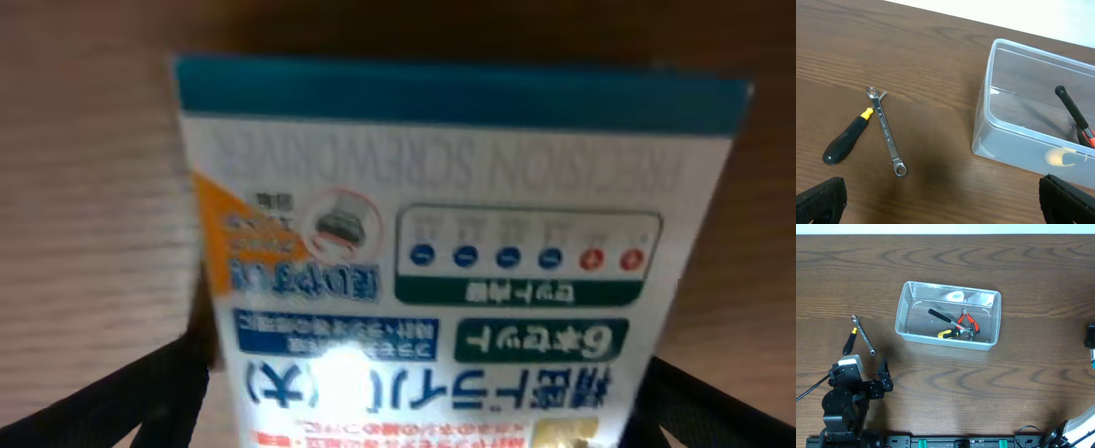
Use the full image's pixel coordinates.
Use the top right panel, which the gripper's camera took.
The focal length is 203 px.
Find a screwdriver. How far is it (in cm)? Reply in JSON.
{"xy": [845, 140], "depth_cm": 27.3}
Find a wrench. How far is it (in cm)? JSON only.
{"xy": [887, 132], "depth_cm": 30.4}
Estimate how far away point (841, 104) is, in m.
0.332
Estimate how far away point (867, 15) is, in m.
0.526
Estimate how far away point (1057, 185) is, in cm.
7.9
